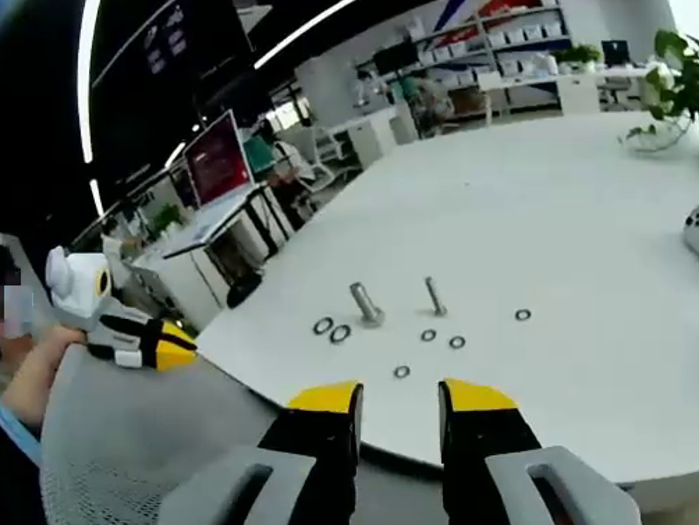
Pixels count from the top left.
camera-to-spot at x=332, y=98 distance (feet) = 17.4
depth at the spot at x=469, y=52 (feet) = 13.2
the spot at x=540, y=295 depth (feet) = 1.0
far object the spot at x=347, y=362 vs the spot at x=309, y=185 = spot at x=309, y=185
the spot at x=456, y=36 depth from viewpoint (feet) = 13.0
